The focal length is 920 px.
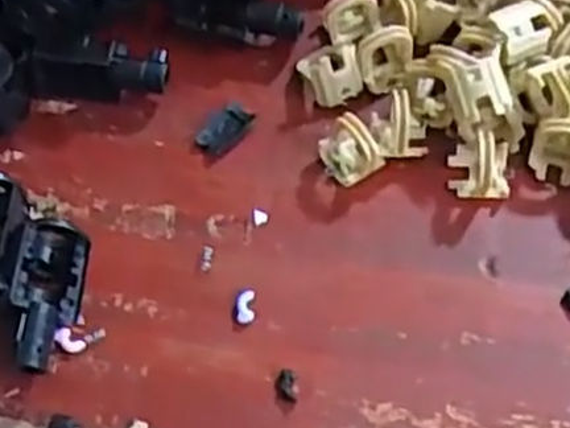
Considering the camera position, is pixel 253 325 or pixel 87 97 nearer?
pixel 253 325

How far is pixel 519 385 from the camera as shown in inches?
12.23

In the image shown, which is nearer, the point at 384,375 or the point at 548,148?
the point at 384,375

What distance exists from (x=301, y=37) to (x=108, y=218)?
111 mm

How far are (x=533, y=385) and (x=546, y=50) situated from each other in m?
0.127

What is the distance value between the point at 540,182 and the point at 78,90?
7.31 inches

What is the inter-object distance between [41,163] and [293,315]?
12.0cm

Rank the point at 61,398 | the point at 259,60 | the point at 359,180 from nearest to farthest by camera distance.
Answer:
the point at 61,398 < the point at 359,180 < the point at 259,60

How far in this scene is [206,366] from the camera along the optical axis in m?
0.318

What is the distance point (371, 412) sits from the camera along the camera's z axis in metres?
0.308

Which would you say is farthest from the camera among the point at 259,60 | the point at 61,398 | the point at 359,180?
the point at 259,60

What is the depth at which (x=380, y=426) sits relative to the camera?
0.306 m

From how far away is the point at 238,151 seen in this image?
1.179 feet

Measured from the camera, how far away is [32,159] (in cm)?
36.3

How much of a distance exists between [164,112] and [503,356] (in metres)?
0.162

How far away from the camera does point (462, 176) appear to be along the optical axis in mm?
347

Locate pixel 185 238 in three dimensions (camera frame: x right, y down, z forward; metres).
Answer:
(-0.037, 0.009, 0.344)

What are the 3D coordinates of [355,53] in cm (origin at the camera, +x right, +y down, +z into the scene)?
(2.7, -6.2, 36.0)

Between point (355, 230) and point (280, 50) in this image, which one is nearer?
point (355, 230)

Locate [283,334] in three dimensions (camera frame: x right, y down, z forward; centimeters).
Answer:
(-0.1, 4.2, 32.1)

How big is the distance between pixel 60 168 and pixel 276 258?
94 mm

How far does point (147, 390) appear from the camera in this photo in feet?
1.031

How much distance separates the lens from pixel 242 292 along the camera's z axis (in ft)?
1.079
